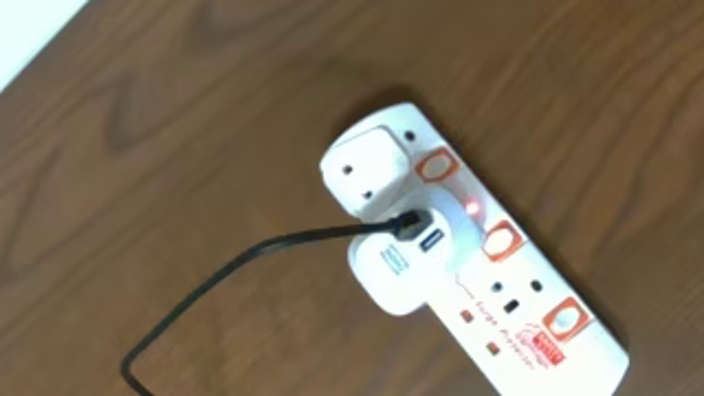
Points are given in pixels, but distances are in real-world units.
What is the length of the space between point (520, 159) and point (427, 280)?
0.098 meters

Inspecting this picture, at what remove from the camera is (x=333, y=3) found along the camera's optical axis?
1.489 feet

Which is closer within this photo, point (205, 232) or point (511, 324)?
point (511, 324)

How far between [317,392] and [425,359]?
72mm

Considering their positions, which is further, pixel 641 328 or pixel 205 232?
pixel 205 232

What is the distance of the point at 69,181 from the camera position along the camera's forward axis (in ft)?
1.669

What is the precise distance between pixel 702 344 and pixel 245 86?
31.3cm

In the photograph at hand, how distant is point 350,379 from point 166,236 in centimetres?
15.7

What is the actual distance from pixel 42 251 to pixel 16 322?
0.180 ft

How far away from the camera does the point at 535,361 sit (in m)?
0.373

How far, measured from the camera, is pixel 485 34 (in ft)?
1.385

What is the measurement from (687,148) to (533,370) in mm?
148

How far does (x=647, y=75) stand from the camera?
1.289ft

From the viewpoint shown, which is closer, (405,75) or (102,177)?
(405,75)

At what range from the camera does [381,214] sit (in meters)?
0.391

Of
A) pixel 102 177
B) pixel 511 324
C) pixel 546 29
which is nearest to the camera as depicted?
pixel 511 324

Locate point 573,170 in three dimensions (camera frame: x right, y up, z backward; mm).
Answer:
(126, 15, -401)

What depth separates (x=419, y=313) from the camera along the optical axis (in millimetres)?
420

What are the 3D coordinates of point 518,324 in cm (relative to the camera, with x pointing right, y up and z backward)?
(9.0, -6.8, -37.8)

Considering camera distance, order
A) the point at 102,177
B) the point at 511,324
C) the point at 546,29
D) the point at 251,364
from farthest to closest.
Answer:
the point at 102,177
the point at 251,364
the point at 546,29
the point at 511,324

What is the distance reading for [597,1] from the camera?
404 millimetres

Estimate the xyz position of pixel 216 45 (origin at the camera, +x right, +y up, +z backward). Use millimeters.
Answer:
(-88, 100, -479)

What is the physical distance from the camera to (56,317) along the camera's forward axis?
1.653 ft
